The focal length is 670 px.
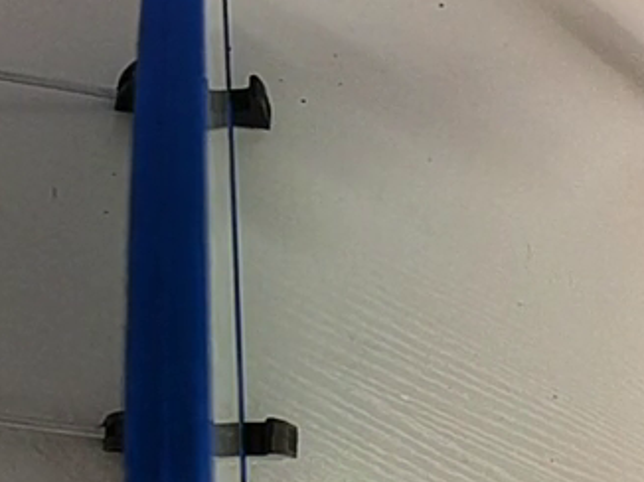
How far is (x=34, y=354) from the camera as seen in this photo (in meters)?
0.242

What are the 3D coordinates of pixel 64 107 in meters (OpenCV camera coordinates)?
(-0.119, -0.063, 0.293)

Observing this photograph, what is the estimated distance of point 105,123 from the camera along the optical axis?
11.72 inches

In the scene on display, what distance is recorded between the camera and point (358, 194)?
336 millimetres

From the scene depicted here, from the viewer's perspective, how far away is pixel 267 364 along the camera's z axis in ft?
0.916

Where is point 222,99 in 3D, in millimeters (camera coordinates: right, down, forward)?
(-47, -68, 315)

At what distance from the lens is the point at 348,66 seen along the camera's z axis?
1.223 feet

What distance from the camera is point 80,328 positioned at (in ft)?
0.834

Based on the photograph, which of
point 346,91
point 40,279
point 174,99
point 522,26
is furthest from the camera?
point 522,26

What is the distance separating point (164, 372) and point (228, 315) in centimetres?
24.1

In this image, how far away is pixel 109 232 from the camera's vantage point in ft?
0.906

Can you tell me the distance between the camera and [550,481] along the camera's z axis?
30.9cm

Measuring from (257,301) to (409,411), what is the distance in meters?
0.085

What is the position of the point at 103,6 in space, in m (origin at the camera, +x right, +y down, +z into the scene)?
(-0.112, -0.125, 0.327)

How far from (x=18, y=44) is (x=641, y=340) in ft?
1.257

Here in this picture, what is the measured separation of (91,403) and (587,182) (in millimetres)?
326

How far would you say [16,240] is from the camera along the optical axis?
0.848ft

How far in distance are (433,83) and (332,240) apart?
0.135 meters

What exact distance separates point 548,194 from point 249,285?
0.662 ft

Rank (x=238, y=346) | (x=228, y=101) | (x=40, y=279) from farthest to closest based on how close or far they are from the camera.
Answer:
(x=228, y=101) → (x=238, y=346) → (x=40, y=279)

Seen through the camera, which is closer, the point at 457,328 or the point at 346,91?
the point at 457,328

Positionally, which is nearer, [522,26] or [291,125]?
[291,125]

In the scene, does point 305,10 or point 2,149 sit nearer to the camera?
point 2,149
